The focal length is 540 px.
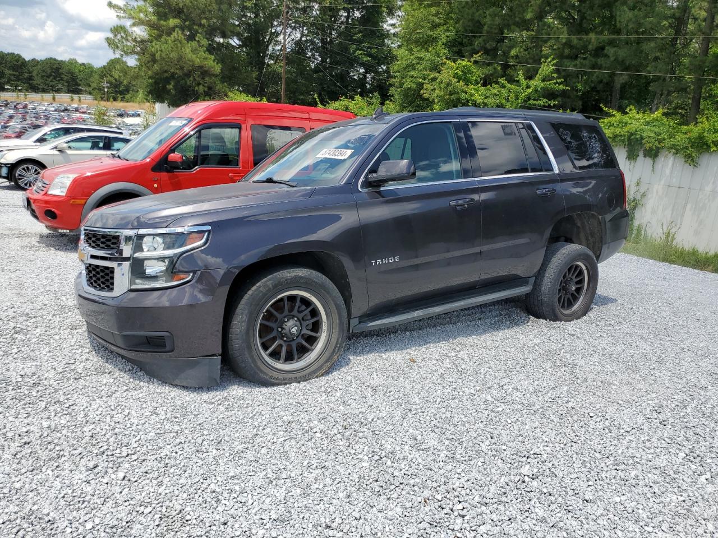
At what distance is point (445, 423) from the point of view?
3.38 metres

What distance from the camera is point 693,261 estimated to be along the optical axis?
9914 millimetres

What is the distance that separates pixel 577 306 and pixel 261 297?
3.43 meters

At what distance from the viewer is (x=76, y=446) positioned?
2975mm

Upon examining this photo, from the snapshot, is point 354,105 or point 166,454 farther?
point 354,105

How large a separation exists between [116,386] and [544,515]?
277cm

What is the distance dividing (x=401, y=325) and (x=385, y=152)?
5.70ft

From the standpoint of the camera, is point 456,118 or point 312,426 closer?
point 312,426

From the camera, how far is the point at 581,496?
2.75 metres

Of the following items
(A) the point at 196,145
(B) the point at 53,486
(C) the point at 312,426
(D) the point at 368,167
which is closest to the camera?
(B) the point at 53,486

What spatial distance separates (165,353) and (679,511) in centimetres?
300

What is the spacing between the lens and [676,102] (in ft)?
92.4

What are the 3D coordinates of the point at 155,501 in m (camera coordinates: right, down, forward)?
(-0.97, 1.11, 2.59)

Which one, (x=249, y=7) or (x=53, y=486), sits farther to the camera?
(x=249, y=7)

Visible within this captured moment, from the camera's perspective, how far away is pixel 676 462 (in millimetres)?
3094

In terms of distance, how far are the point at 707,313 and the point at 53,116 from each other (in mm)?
51890

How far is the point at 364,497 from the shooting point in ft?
8.82

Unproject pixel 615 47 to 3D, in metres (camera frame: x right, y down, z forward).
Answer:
(13.54, -11.67, 28.58)

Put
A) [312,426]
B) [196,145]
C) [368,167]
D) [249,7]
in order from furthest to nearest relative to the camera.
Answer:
1. [249,7]
2. [196,145]
3. [368,167]
4. [312,426]

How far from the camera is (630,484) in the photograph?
2863 mm

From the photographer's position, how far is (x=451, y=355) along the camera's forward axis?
14.6ft

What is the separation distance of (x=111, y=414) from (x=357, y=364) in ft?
5.76

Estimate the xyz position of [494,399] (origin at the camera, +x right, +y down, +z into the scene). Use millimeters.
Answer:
(929, 895, 3717)
